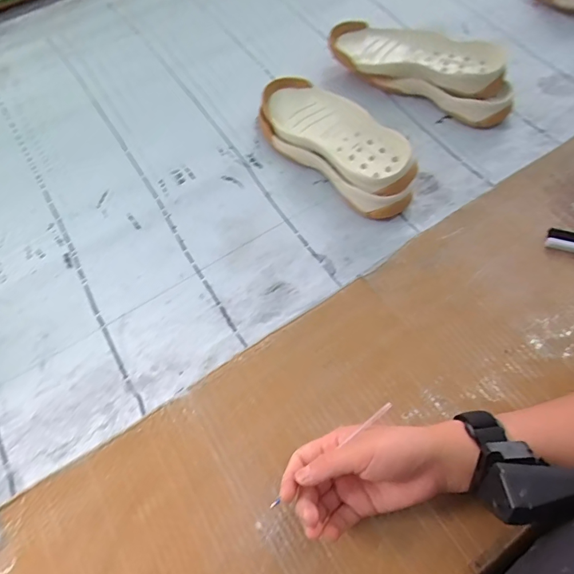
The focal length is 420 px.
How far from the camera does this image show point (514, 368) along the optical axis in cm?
39.6

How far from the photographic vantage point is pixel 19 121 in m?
0.66

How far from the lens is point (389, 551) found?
0.33 m

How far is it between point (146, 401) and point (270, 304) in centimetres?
16.6

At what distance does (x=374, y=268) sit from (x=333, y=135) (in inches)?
8.48

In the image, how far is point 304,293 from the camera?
1.573 feet

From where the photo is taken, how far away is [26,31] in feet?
2.55

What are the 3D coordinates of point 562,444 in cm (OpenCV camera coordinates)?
(20.9, 12.0, 31.8)

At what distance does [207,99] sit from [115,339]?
401 millimetres

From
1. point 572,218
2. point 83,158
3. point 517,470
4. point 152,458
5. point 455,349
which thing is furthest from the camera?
point 83,158

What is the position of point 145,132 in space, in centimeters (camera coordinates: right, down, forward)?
(-21.2, -23.2, 62.5)

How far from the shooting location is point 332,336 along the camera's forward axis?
417 millimetres

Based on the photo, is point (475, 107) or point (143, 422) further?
point (475, 107)

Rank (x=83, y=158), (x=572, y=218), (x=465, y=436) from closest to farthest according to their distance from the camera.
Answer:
(x=465, y=436) → (x=572, y=218) → (x=83, y=158)

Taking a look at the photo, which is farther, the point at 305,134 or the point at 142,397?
the point at 305,134

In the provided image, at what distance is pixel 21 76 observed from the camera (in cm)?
70.3

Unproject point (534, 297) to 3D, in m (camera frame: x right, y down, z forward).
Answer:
(0.258, 0.011, 0.435)

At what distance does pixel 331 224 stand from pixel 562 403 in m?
0.31

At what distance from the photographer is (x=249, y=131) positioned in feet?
2.00

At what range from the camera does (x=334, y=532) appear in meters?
0.31

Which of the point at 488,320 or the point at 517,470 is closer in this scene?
the point at 517,470

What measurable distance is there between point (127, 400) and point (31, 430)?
101 millimetres

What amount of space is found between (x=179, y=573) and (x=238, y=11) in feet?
2.82
